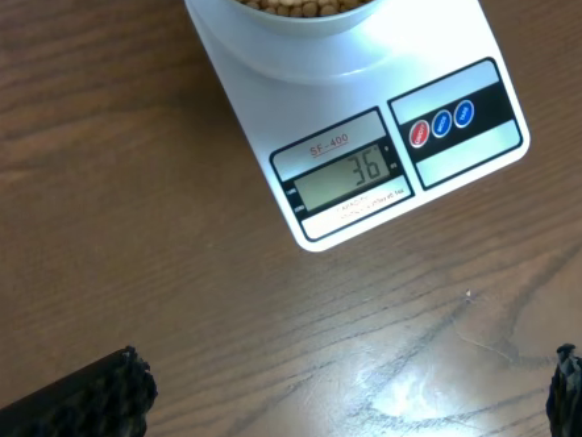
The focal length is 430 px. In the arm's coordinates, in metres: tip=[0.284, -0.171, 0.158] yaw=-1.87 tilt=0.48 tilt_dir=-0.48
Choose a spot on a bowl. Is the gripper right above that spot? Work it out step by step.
Bowl: pixel (321, 25)
Going straight down, the gripper lands at: (327, 291)
Offset right in the picture ≈ -0.006 m
Offset up in the picture ≈ 0.124 m
Picture right, in the arm's axes = (cos(yaw), sin(yaw)) = (cos(-1.87), sin(-1.87)) = (-0.295, -0.956)
Picture up, in the arm's axes = (-sin(yaw), cos(yaw)) = (0.956, -0.295)
Move = offset right × picture right + offset up × picture up = -0.006 × (-0.295, -0.956) + 0.124 × (0.956, -0.295) = (0.120, -0.031) m
New position = tip + move = (0.284, -0.171) + (0.120, -0.031) = (0.404, -0.202) m
Length of the move = √(0.120² + (-0.031)²) = 0.124 m
Lined up (within 0.02 m)? 0.124 ≥ 0.02, so no
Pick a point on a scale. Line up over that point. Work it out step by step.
Scale: pixel (378, 111)
Going straight down, the gripper lands at: (327, 291)
Offset right in the picture ≈ 0.027 m
Offset up in the picture ≈ 0.103 m
Picture right, in the arm's axes = (cos(yaw), sin(yaw)) = (cos(-1.87), sin(-1.87)) = (-0.295, -0.956)
Picture up, in the arm's axes = (-sin(yaw), cos(yaw)) = (0.956, -0.295)
Move = offset right × picture right + offset up × picture up = 0.027 × (-0.295, -0.956) + 0.103 × (0.956, -0.295) = (0.091, -0.056) m
New position = tip + move = (0.284, -0.171) + (0.091, -0.056) = (0.375, -0.227) m
Length of the move = √(0.091² + (-0.056)²) = 0.107 m
Lined up to begin with (within 0.02 m)? 0.107 ≥ 0.02, so no
